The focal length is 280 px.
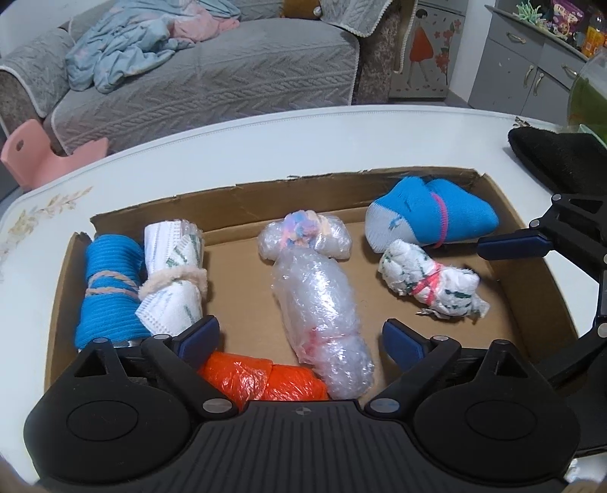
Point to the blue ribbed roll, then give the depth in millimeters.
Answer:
[108,288], 141 millimeters

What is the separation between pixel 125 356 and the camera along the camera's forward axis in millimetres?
79

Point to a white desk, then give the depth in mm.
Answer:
(266, 144), 288 mm

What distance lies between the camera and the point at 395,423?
5.0 cm

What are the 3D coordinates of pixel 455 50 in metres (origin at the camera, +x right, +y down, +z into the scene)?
(0.817, -1.114, 1.064)

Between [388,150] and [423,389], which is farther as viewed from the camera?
[388,150]

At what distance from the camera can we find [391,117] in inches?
12.90

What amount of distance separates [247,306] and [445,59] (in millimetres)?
1632

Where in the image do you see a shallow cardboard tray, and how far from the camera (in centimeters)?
[243,197], 18.9 centimeters

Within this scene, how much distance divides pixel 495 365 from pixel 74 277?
229mm

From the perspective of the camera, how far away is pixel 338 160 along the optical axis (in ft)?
0.897

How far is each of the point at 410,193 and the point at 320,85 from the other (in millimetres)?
934

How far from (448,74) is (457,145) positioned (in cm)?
139.6

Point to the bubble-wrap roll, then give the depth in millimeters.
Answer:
[319, 303], 149 millimeters

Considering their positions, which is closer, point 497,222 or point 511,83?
point 497,222

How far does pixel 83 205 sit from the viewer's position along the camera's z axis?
0.247m

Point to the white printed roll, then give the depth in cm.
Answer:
(173, 281), 15.2 cm

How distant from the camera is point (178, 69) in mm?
724

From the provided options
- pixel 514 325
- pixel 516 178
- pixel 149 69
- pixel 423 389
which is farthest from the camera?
pixel 149 69

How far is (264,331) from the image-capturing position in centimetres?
17.4

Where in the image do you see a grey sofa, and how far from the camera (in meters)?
(205,80), 0.767 meters

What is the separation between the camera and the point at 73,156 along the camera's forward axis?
0.722 m

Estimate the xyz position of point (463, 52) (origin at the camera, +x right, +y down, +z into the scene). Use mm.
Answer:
(858, -1099, 1045)
